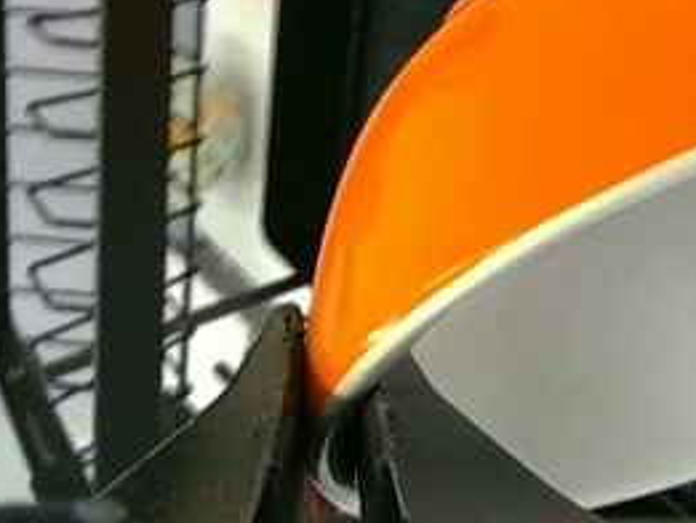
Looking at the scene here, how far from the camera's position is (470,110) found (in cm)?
10.9

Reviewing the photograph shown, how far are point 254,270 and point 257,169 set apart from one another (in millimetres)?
88

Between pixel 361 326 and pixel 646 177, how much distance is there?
3.4 cm

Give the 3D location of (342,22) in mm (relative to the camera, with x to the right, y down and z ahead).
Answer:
(-3, -131, 569)

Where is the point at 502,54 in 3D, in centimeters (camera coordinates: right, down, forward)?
(1.6, -2.2, 11.0)

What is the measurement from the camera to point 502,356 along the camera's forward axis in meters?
0.181

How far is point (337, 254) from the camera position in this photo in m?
0.124

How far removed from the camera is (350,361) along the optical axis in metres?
0.110

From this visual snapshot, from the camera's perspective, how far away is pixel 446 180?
0.107 m

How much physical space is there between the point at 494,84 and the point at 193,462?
0.159 ft

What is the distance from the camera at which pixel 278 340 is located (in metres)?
0.130

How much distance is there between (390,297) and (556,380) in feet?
0.282

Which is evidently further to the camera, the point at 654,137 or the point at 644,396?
the point at 644,396

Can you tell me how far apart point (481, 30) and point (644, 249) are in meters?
0.078

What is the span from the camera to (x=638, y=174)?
0.295 ft

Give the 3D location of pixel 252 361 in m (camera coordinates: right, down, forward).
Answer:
(-0.011, 0.011, 0.123)

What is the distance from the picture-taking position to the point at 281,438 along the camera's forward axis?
99 millimetres

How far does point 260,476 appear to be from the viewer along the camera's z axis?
90 millimetres
